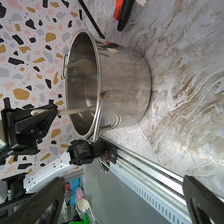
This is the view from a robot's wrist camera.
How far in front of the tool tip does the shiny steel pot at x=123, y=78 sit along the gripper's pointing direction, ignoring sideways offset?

223 millimeters.

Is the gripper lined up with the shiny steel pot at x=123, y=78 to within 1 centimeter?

No.

